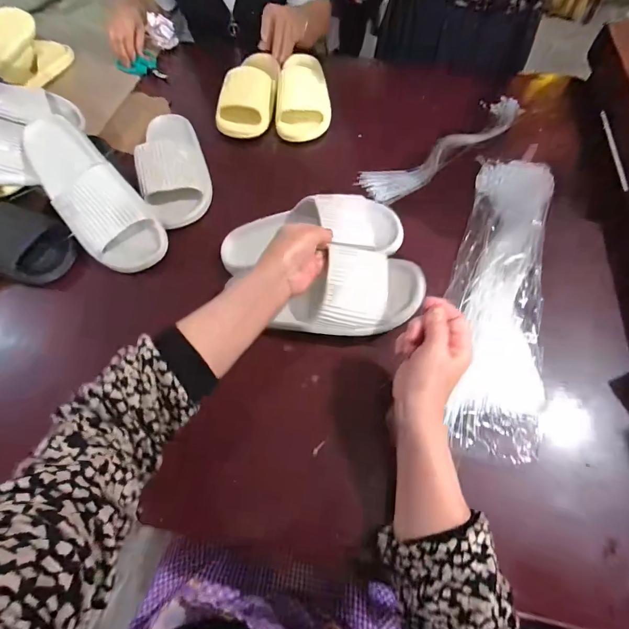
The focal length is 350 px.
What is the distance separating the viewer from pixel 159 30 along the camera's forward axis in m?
0.83

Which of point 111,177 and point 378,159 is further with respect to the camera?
point 378,159

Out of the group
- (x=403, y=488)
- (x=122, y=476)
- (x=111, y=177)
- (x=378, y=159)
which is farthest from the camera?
(x=378, y=159)

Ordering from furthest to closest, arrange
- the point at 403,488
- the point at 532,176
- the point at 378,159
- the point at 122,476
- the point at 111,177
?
the point at 378,159 > the point at 532,176 > the point at 111,177 > the point at 403,488 > the point at 122,476

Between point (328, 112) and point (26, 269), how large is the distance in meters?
0.60

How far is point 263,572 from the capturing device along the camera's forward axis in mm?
516

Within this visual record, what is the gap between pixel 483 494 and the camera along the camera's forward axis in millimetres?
996

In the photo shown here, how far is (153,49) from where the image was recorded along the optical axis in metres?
0.84

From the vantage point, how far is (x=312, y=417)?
0.57 m

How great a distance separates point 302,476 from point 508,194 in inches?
22.23

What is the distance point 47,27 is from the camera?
1078 millimetres

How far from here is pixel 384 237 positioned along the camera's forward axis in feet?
1.60

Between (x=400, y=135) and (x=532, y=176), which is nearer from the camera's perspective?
(x=532, y=176)

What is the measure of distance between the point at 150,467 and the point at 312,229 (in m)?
0.29

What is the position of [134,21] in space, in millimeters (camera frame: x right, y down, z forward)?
(-404, -657, 784)

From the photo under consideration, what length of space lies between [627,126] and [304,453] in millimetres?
796

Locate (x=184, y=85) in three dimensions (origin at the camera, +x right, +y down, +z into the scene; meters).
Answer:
(-0.294, -0.519, 0.792)

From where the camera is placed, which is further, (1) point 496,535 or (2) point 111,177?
(1) point 496,535

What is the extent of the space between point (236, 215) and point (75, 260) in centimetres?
26.1

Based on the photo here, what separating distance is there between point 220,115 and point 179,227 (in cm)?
28.8

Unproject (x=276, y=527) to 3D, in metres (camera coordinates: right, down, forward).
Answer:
(-0.059, 0.329, 0.541)

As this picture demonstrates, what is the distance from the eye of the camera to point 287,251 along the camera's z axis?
36.8 cm

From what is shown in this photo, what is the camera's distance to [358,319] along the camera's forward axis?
0.44m
